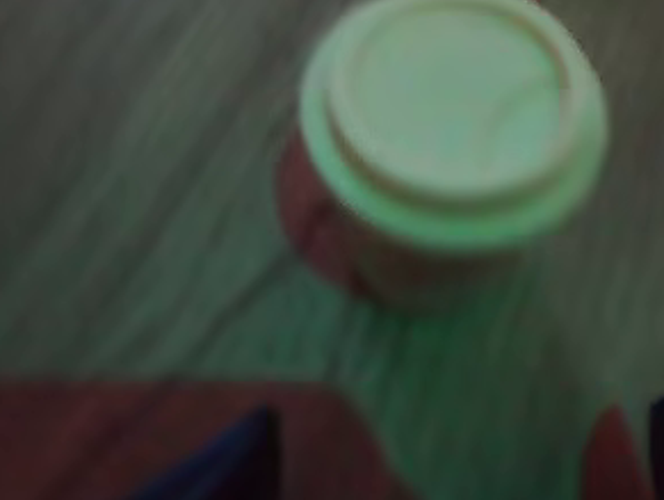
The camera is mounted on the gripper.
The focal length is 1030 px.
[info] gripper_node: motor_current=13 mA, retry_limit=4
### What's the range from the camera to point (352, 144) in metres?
Somewhere near 0.118 m.

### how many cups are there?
just one

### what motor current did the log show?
the log showed a motor current of 13 mA.

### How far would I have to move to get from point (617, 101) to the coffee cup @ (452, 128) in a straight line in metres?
That's roughly 0.059 m.

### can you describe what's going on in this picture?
a blurry, dim view looks down at a lidded takeaway cup standing on a wood-grain surface. the whole scene has a greenish tint, and there's a flat reddish area at the lower left. dark bluish and red pointed shapes poke in along the bottom edge, probably parts of the gripper.

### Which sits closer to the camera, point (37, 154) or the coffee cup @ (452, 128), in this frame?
The coffee cup @ (452, 128).

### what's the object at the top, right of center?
a takeaway cup with a lid

